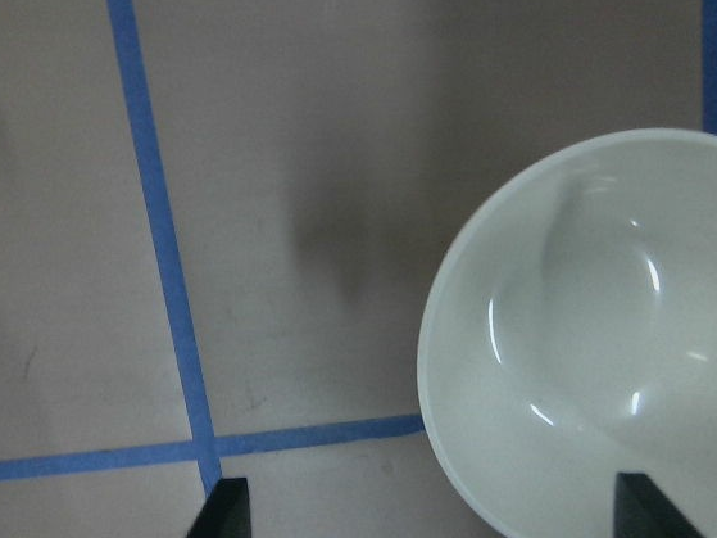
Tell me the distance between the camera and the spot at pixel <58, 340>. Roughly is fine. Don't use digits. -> two hundred sixty-five millimetres
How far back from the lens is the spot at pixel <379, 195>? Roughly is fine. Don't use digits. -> two hundred fifty-one millimetres
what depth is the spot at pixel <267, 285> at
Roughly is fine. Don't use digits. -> two hundred fifty-nine millimetres
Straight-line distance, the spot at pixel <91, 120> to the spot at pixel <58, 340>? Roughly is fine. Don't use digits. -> ninety-six millimetres
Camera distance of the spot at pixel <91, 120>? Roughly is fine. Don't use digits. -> two hundred forty-six millimetres
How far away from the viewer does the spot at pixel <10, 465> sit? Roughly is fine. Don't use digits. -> two hundred seventy-six millimetres
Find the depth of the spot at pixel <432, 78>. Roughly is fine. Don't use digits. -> two hundred forty-one millimetres
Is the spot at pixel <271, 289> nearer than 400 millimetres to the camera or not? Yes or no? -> yes
